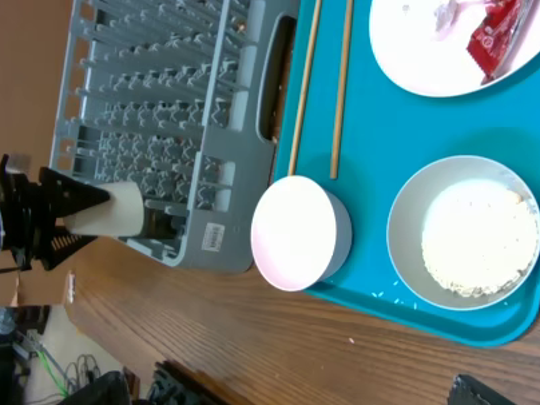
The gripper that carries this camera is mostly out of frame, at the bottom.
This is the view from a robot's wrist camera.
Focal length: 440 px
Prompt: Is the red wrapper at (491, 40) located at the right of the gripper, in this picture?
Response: Yes.

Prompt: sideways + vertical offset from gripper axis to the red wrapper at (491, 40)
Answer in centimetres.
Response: 16.2 to the right and 7.1 up

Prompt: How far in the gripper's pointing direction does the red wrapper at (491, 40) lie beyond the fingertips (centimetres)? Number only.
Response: 30.8

